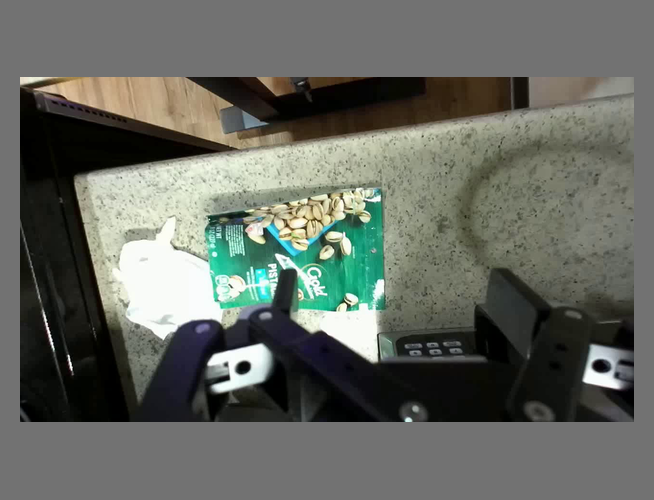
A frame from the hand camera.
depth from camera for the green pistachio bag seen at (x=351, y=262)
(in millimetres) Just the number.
410
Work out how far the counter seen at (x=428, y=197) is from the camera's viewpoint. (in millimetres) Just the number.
396
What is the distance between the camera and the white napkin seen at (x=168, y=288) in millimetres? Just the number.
446
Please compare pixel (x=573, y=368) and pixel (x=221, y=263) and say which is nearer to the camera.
pixel (x=573, y=368)
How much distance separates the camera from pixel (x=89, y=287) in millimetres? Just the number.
442
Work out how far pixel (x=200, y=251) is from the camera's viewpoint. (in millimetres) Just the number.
435
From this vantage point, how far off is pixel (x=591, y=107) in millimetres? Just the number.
365
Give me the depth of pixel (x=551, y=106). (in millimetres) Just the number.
375
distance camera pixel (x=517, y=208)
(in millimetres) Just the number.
389
